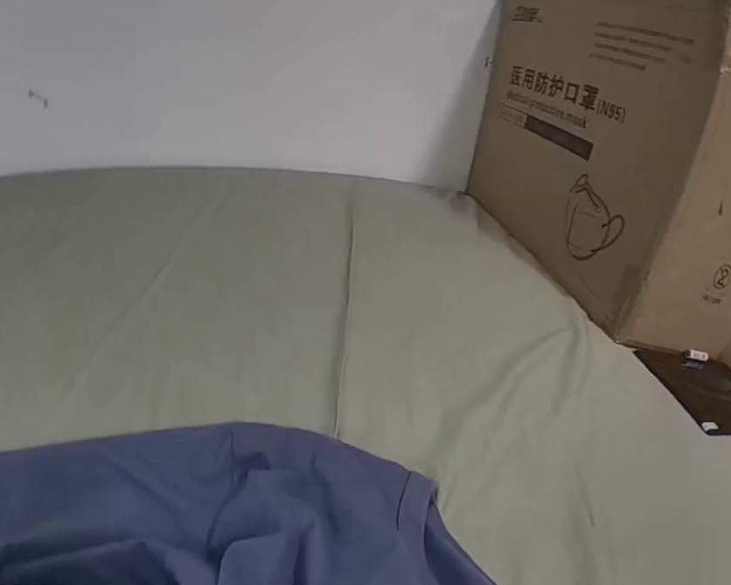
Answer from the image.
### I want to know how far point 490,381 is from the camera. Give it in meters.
Roughly 0.48 meters

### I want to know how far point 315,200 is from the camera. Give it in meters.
Roughly 0.87 meters

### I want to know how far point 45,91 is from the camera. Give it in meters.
Roughly 0.84 meters

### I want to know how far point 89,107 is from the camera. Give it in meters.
Roughly 0.88 meters

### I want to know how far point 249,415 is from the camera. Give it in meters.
Roughly 0.36 meters

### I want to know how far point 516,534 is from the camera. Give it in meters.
Roughly 0.32 meters

